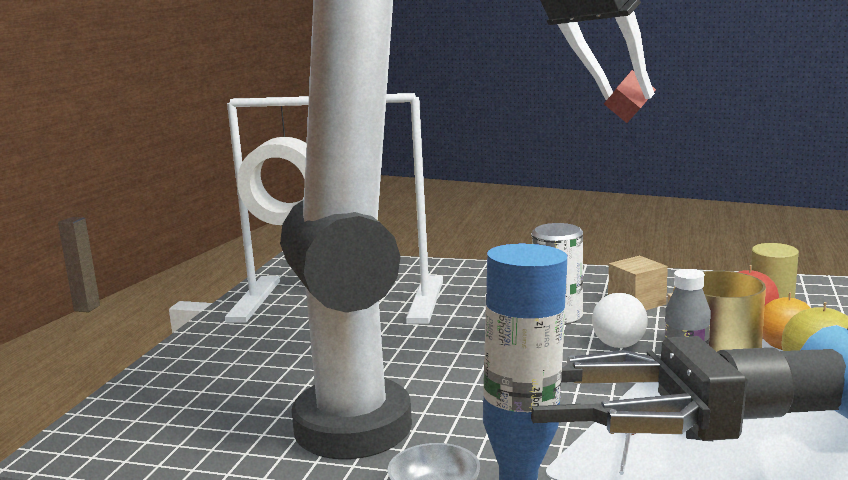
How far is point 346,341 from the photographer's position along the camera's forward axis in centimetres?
87.9

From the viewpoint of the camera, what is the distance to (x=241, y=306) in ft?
4.17

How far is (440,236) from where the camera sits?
3.96 meters

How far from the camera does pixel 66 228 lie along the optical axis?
126.53 inches

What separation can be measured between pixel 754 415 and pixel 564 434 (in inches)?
9.44

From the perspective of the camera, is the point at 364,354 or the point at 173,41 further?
the point at 173,41

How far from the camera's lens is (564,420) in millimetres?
679

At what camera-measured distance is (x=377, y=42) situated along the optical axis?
81.4 cm

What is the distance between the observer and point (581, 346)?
1116 mm

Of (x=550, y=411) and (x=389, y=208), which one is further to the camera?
(x=389, y=208)

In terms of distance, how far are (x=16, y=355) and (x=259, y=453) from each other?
7.776 ft

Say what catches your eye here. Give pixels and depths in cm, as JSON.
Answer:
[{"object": "ball", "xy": [619, 320], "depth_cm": 107.1}]

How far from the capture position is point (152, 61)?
354.2 cm

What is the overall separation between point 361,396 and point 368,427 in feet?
0.11

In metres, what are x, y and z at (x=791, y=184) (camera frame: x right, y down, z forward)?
(1.664, -0.251, 4.099)

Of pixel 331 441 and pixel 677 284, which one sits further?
pixel 677 284

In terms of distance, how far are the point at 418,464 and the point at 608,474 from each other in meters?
0.18

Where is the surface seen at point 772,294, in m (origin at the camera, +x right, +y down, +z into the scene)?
(0.431, 0.067, 1.120)
